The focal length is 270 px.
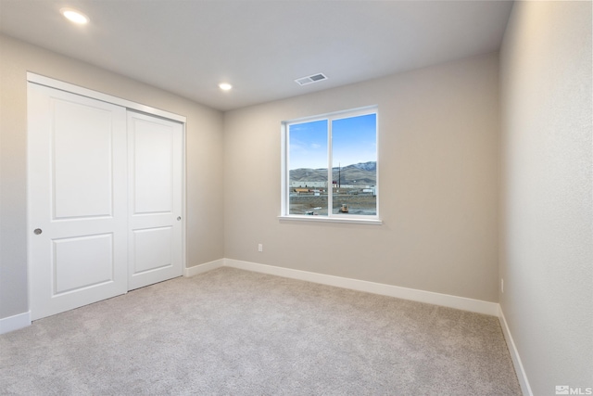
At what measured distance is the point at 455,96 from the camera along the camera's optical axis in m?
2.90

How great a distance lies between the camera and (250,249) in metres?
4.44

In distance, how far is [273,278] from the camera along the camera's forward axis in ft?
13.1

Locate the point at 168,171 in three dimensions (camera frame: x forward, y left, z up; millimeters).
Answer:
(3898, 1851, 388)

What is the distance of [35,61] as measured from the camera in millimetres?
2611

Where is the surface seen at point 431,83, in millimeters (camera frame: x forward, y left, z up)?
(3025, -1509, 1276)

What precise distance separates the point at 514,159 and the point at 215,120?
4.07 m

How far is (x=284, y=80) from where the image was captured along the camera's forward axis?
11.2 ft

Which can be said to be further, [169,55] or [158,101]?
[158,101]

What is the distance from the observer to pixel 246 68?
308 centimetres

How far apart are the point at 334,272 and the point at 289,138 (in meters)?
2.13

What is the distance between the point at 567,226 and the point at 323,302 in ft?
7.90

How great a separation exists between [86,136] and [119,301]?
190 cm

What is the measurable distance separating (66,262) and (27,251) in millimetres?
366

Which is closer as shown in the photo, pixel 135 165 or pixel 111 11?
pixel 111 11

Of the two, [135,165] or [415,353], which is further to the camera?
[135,165]

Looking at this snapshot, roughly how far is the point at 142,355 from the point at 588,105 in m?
2.89

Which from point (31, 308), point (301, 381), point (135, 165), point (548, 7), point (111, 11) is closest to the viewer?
point (548, 7)

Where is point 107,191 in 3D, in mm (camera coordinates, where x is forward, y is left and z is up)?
(3203, 2245, 77)

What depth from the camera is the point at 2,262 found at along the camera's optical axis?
2.41 metres

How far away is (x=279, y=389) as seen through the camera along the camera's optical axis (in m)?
1.71

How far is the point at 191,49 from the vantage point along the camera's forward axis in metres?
2.69

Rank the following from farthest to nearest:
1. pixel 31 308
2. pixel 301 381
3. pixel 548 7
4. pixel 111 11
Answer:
pixel 31 308 → pixel 111 11 → pixel 301 381 → pixel 548 7
